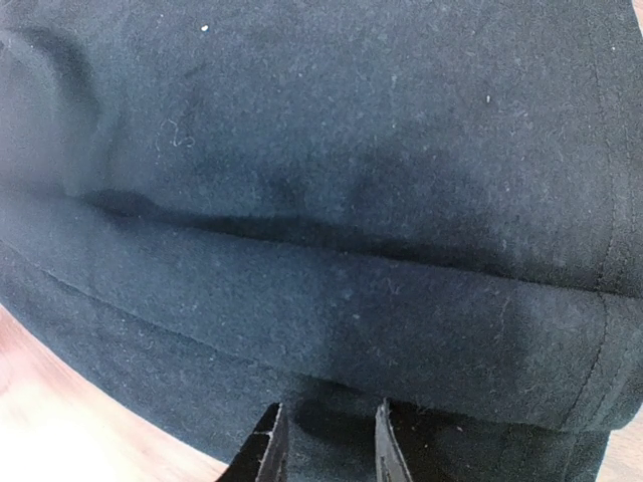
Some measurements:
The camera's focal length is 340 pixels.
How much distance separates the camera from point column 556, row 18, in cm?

7.3 centimetres

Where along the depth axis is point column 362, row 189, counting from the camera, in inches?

3.7 inches

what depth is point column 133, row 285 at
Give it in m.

0.114 metres

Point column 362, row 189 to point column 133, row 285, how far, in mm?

91 millimetres

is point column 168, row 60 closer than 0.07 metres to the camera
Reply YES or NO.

NO

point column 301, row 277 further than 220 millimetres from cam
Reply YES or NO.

NO

